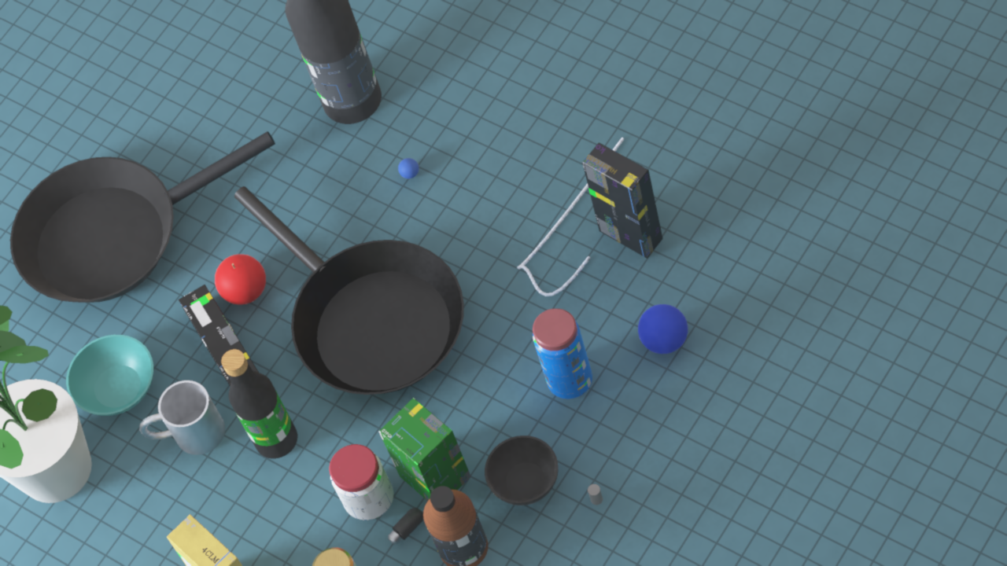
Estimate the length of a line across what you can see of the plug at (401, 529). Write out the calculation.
Physical size ≈ 5.5 cm
Opposite edges: (391, 541), (420, 510)
Size in the image = √((420 - 391)² + (541 - 510)²) = 42 px
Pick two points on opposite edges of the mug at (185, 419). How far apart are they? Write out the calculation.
Physical size ≈ 9.9 cm
Opposite edges: (159, 400), (218, 444)
Size in the image = √((218 - 159)² + (444 - 400)²) = 74 px
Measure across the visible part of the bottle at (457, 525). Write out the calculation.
Physical size ≈ 6.3 cm
Opposite edges: (431, 537), (477, 517)
Size in the image = √((477 - 431)² + (537 - 517)²) = 50 px
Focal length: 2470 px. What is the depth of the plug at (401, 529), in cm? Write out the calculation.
Distance = focal length · physical size / size in the image = 2470 · 5.5 / 42 = 323.5 cm
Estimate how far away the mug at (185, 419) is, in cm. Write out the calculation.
Distance = focal length · physical size / size in the image = 2470 · 9.9 / 74 = 330.4 cm
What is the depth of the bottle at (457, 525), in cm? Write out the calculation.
Distance = focal length · physical size / size in the image = 2470 · 6.3 / 50 = 311.2 cm
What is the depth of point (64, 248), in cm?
354.4
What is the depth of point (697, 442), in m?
3.237
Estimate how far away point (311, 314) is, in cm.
340.5
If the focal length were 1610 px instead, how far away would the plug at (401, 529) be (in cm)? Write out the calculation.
Distance = focal length · physical size / size in the image = 1610 · 5.5 / 42 = 210.8 cm
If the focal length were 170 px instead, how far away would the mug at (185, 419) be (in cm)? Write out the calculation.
Distance = focal length · physical size / size in the image = 170 · 9.9 / 74 = 22.7 cm
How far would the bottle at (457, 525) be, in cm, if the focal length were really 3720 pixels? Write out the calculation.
Distance = focal length · physical size / size in the image = 3720 · 6.3 / 50 = 468.7 cm
